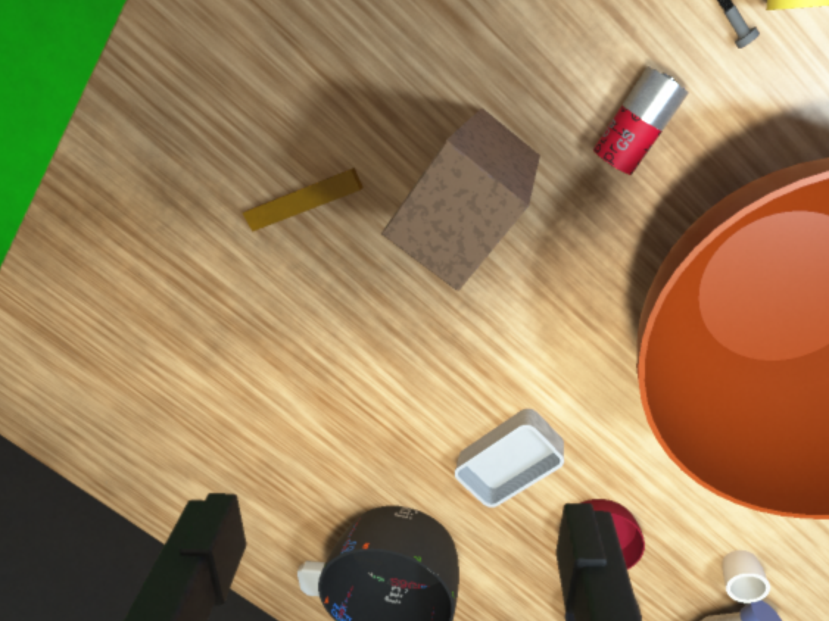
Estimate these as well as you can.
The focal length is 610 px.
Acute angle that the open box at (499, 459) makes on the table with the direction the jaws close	46°
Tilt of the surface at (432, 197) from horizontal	0°
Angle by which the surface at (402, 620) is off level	86°
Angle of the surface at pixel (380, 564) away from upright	90°
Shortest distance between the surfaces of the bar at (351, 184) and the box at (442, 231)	45 millimeters
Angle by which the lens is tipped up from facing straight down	28°
